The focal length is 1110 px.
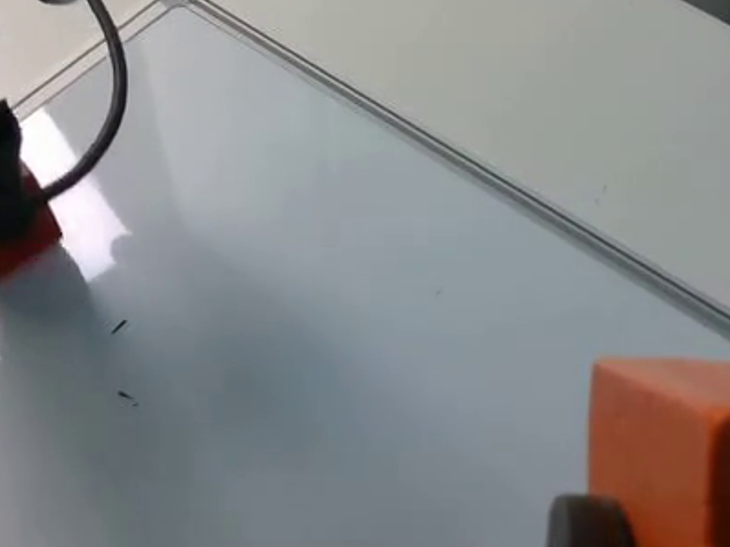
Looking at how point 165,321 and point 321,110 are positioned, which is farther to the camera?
point 321,110

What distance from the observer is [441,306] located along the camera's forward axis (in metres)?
0.57

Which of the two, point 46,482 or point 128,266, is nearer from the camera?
point 46,482

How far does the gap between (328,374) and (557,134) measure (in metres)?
0.20

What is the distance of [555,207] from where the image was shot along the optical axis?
23.84 inches

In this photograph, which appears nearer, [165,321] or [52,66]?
[165,321]

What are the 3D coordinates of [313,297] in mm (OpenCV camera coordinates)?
(-26, 12, 576)

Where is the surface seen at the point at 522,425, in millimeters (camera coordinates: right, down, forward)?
(76, 73, 533)

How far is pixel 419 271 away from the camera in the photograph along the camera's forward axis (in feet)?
1.92

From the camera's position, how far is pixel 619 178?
622 mm

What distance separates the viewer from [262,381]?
1.800ft

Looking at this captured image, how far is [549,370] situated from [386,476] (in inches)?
3.88

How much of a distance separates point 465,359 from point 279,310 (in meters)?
0.10

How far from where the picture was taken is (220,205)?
61.1 cm

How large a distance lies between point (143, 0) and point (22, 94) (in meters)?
0.10

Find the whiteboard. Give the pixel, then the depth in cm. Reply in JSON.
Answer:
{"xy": [392, 339], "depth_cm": 56.1}

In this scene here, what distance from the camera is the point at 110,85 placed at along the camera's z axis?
0.66 metres

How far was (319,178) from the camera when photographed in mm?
620
